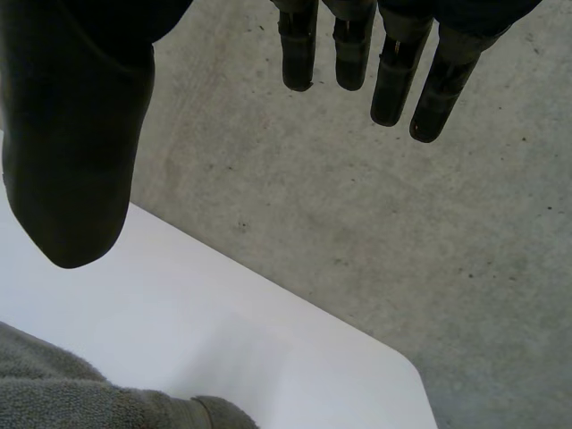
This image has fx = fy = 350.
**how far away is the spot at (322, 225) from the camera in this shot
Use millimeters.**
697 millimeters.

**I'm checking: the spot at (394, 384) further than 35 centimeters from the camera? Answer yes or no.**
Yes.

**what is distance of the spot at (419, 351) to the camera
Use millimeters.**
720 millimeters.

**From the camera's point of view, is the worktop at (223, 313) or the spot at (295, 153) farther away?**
The spot at (295, 153).

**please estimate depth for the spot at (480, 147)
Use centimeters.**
62.1 centimeters.

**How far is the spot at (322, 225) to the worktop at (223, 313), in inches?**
10.0 inches.

